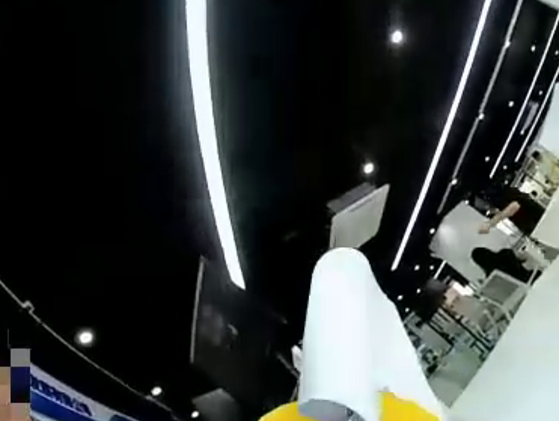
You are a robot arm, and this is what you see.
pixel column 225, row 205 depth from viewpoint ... 233 centimeters
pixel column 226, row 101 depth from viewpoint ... 231 centimeters
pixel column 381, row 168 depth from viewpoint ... 381 centimeters
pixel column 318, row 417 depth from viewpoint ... 8 centimeters
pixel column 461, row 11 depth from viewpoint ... 287 centimeters
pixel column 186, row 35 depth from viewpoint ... 146 centimeters
